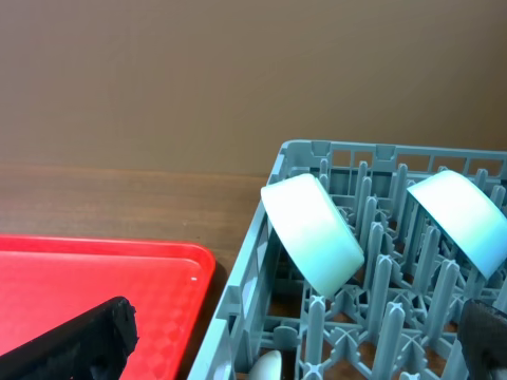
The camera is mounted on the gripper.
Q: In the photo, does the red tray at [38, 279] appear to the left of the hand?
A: yes
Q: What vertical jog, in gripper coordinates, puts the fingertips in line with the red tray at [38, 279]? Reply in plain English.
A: You'd move 0.171 m down.
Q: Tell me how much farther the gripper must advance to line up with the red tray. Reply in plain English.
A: 0.220 m more.
